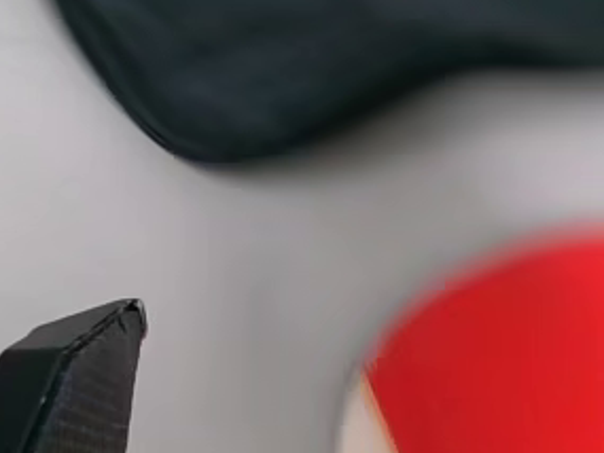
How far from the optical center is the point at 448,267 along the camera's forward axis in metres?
0.234

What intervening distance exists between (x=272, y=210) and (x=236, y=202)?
0.010 metres

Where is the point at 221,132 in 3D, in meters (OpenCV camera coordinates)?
(-0.022, -0.026, 0.234)

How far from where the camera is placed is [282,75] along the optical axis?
0.812 ft

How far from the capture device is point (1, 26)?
0.233m

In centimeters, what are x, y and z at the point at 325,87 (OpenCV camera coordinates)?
(0.7, -4.1, 25.0)

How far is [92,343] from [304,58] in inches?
7.11

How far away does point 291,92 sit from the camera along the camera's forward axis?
24.6 centimetres

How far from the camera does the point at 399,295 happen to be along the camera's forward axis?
22.7cm

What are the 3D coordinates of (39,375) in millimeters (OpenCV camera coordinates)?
(-24, 14, 76)

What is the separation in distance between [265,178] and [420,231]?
46 millimetres

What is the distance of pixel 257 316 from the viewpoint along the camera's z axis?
216 mm

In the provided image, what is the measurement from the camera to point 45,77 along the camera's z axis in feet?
0.754

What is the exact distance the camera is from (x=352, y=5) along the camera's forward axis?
26.4 centimetres

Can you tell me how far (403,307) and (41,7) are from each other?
132mm

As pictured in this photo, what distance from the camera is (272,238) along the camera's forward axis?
226mm
